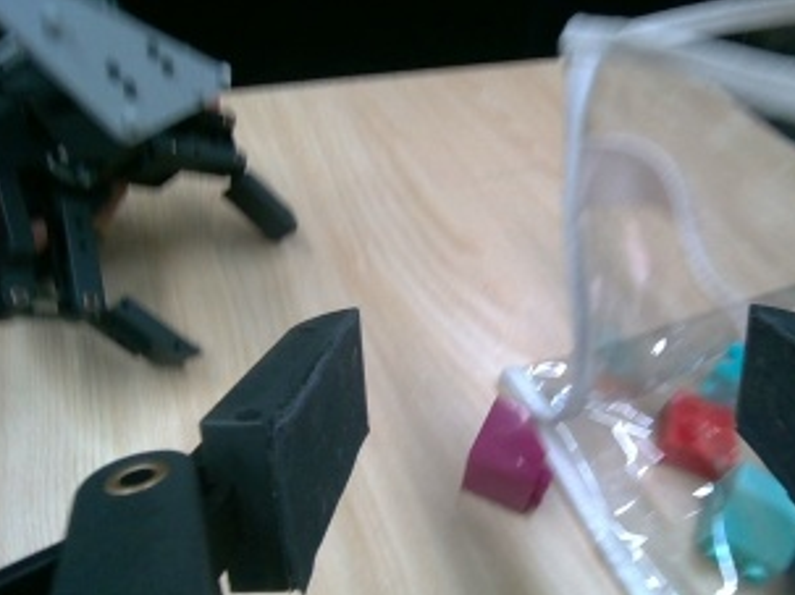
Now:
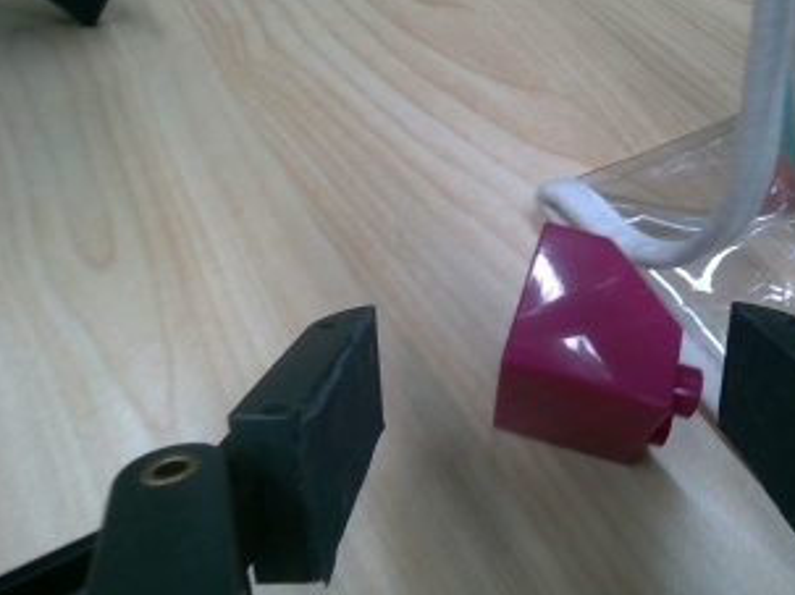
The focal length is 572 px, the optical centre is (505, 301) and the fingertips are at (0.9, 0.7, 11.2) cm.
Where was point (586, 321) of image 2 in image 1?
[508, 442]
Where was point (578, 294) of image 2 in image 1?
[510, 430]
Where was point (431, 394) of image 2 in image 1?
[432, 470]
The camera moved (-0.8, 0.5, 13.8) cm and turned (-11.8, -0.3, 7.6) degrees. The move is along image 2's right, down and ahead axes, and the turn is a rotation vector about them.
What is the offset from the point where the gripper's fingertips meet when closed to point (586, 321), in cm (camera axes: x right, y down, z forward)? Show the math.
Match in image 1: (508, 442)
Lens distortion: small
Corrected for the turn = (508, 442) rotated by (11.8, 0.3, -7.6) degrees = (521, 320)
Parallax in x = 521 - 586 = -65 px
Pixels from centre = 521 - 505 = 16 px
Depth = (focal length × move right - pixels from centre × move ahead) / parallax = (572 × (-0.8) - 16 × 13.8) / (-65) = (-457.6 - 220.8) / (-65) = -678.4 / (-65) = 10.4 cm
Right of the camera = (x - centre x) × depth / focal length = (586 - 505) × 10.4 / 572 = 1.5 cm
Down from the camera = (y - centre y) × depth / focal length = (321 - 301) × 10.4 / 572 = 0.4 cm
Offset = (right, down, depth) - fingertips = (1.5, 0.4, 10.4) - (0.9, 0.7, 11.2) = (0.6, -0.3, -0.8) cm
Would the fingertips close on that exact spot? yes
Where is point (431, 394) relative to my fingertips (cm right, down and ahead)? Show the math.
Match in image 1: (432, 470)
Lens distortion: small
Corrected for the turn = (432, 470) rotated by (11.8, 0.3, -7.6) degrees = (452, 355)
Parallax in y = 355 - 394 = -39 px
Pixels from centre = 355 - 301 = 54 px
Depth = (focal length × move down - pixels from centre × move ahead) / parallax = (572 × 0.5 - 54 × 13.8) / (-39) = (286 - 745.2) / (-39) = -459.2 / (-39) = 11.8 cm
Right of the camera = (x - centre x) × depth / focal length = (431 - 505) × 11.8 / 572 = -1.5 cm
Down from the camera = (y - centre y) × depth / focal length = (394 - 301) × 11.8 / 572 = 1.9 cm
Offset = (right, down, depth) - fingertips = (-1.5, 1.9, 11.8) - (0.9, 0.7, 11.2) = (-2.4, 1.2, 0.6) cm
Would the fingertips close on that exact spot? maybe
